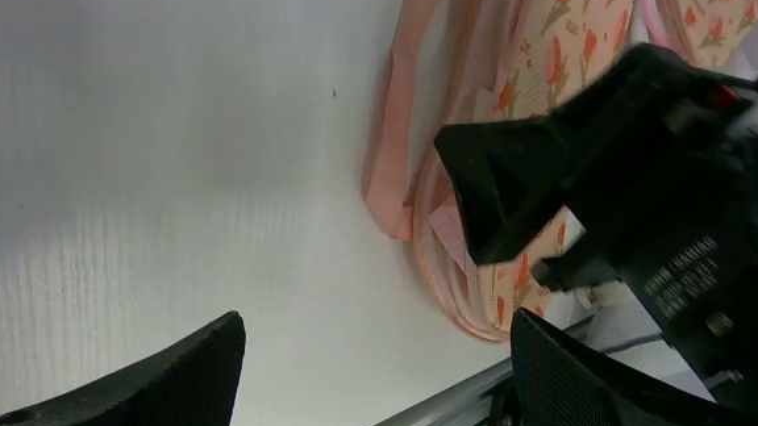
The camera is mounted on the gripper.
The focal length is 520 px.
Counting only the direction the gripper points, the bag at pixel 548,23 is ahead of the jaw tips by 0.242 m.
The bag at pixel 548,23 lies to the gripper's right.
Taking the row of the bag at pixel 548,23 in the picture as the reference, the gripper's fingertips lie below it.
